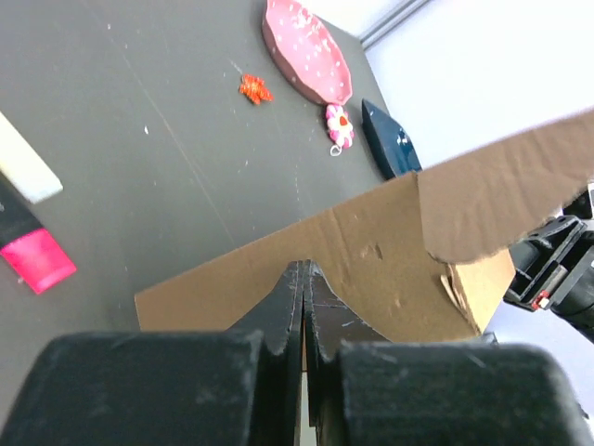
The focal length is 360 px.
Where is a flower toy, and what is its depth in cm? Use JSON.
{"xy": [341, 132], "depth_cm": 55.9}
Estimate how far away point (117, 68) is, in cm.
32.3
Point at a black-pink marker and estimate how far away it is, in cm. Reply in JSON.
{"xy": [30, 248], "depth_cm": 21.4}
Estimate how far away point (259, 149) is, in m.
0.427
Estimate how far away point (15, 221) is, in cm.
21.4
